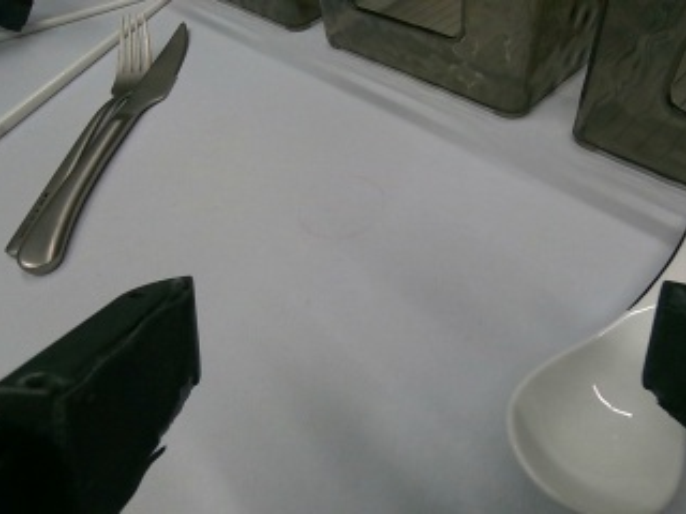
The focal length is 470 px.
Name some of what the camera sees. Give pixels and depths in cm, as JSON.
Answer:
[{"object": "white spoon", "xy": [616, 395], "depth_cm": 13.5}]

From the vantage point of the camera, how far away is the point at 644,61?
16.4 centimetres

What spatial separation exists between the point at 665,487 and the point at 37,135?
1.147 ft

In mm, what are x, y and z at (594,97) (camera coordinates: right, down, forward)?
(106, -67, 188)

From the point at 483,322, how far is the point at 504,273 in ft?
0.077

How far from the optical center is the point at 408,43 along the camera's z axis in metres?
0.248

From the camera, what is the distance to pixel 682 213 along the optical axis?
0.173m

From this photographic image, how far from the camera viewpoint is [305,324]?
17.3cm

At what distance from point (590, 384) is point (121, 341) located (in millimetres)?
132

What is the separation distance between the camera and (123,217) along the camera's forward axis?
23.1 centimetres

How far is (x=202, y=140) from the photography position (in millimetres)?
260

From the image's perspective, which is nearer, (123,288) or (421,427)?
(421,427)

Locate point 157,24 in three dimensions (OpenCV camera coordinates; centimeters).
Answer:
(-14.5, -18.3, 37.3)

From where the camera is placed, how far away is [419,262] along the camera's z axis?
0.181 meters

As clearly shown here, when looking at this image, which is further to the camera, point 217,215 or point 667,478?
point 217,215

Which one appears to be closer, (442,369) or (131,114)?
(442,369)

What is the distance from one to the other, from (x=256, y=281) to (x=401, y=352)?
2.64 inches

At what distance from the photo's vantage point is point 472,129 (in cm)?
22.6
